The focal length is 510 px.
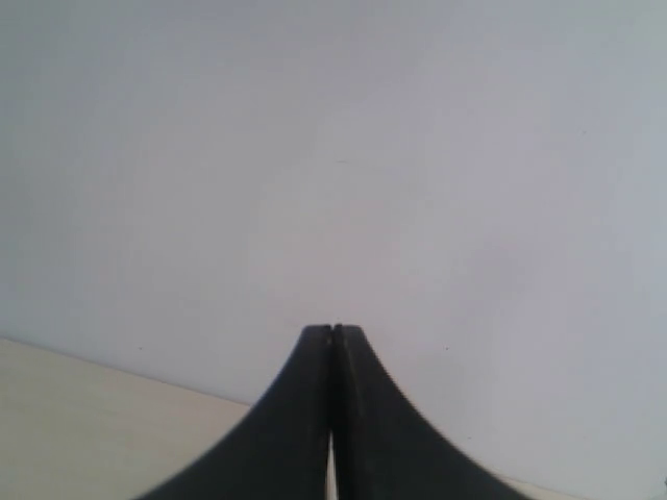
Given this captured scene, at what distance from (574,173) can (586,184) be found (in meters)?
0.025

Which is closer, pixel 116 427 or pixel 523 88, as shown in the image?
pixel 116 427

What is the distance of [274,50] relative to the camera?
23.50 inches

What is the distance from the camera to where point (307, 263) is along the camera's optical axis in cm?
67.1

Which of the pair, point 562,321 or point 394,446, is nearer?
point 394,446

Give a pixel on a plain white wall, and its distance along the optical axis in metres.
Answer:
(334, 157), 0.640 metres

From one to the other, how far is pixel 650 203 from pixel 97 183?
2.378ft

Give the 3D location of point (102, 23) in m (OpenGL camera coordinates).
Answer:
(-0.250, 0.223, -0.566)

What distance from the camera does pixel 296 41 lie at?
0.597 meters

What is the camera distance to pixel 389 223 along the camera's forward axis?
672 mm

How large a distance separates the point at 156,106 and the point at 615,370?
745 millimetres

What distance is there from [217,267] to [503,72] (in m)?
0.434

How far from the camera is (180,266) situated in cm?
64.8

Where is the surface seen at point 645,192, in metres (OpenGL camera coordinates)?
(0.430, 0.048, -0.710)

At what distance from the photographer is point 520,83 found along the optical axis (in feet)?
2.124

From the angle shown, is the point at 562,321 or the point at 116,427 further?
the point at 562,321

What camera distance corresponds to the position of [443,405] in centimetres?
75.4

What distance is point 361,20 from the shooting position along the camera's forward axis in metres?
0.601
